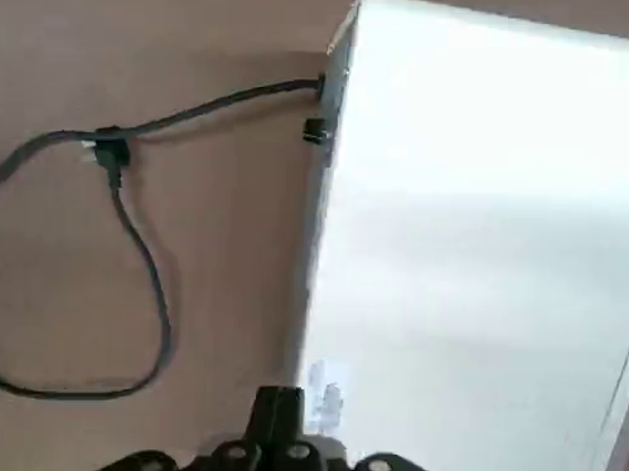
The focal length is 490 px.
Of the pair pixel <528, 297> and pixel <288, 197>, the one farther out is pixel <288, 197>.
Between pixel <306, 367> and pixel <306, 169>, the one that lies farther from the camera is pixel <306, 169>.
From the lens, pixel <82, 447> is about 0.51 meters away.
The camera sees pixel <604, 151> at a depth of 0.25 meters.
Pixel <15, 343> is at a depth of 0.48 meters.
